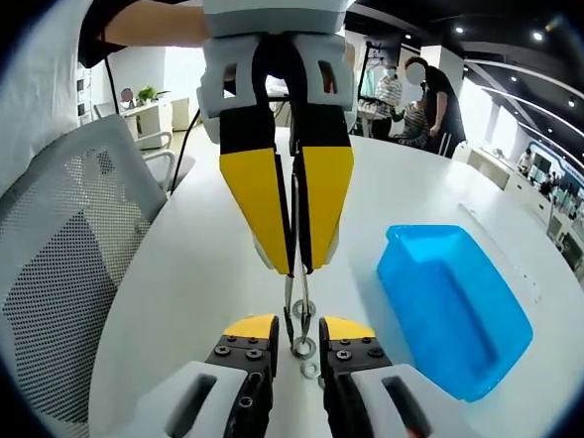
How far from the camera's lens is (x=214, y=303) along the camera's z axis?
0.15 meters

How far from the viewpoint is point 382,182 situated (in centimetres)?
38.6

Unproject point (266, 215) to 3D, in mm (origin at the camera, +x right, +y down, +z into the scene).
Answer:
(-9, -1, 73)

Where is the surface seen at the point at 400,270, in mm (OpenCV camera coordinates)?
(91, 43, 157)

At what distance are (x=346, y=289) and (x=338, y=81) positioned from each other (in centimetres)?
16.5

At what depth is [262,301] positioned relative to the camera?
163 mm

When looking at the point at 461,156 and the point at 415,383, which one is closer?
the point at 415,383

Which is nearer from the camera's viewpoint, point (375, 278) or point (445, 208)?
point (375, 278)

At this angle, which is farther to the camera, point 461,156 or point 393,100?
point 461,156

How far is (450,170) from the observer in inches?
22.89

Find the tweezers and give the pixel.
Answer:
(296, 213)

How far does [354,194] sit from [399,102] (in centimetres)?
198.1

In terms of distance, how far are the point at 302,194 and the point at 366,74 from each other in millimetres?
2002

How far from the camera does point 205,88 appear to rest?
3.06 inches

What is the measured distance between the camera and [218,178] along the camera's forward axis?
1.090 feet

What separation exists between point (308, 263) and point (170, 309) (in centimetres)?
13.9

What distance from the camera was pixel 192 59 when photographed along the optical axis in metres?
2.95

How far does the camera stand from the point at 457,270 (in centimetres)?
18.7
